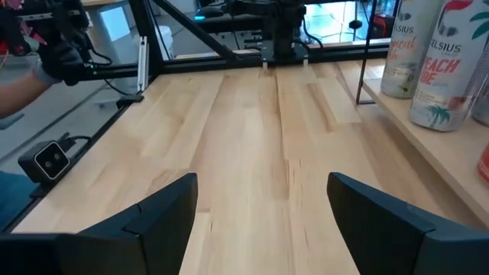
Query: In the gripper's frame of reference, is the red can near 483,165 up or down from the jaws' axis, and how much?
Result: Down 1.9 in
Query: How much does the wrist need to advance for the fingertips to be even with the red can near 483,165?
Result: About 4.4 in
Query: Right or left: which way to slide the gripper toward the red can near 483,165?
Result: Right
